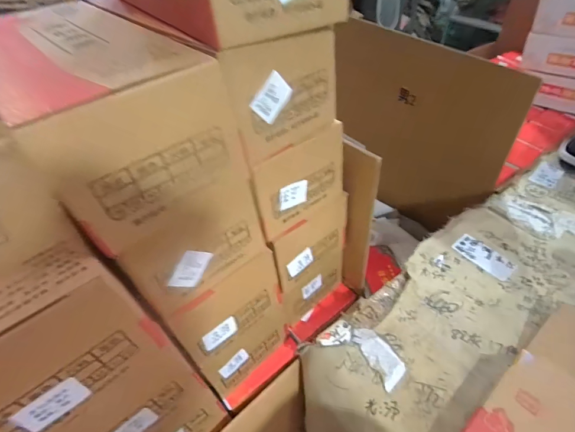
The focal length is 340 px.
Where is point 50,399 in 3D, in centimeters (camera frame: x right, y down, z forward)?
(-17.4, 13.6, 27.2)

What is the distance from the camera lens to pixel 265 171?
0.349 meters

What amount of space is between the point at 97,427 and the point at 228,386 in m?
0.201

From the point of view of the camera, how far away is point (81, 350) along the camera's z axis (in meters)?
0.270

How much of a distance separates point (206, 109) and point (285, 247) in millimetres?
215

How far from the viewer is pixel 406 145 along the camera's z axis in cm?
104.1

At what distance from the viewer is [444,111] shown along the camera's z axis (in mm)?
940

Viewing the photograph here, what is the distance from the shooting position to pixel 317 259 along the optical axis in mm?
493

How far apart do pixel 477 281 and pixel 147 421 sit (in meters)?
0.503

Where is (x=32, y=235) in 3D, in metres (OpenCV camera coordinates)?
(-0.202, 0.016, 0.296)

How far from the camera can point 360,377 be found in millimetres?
450

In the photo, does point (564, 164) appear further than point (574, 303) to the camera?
Yes

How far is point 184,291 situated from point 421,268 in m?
0.395

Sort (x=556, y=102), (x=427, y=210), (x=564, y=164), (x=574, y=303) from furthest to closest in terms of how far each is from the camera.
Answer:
1. (x=556, y=102)
2. (x=427, y=210)
3. (x=564, y=164)
4. (x=574, y=303)

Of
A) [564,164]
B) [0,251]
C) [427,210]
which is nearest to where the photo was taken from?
[0,251]

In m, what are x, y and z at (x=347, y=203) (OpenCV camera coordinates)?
(0.087, -0.017, 0.474)

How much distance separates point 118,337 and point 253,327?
19.4cm

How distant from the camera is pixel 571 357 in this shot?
1.366 ft

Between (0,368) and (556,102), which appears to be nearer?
(0,368)

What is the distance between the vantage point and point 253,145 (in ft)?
1.069

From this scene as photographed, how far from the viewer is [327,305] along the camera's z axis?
1.934 feet

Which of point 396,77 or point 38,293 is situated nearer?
point 38,293

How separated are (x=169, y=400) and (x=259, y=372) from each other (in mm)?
189
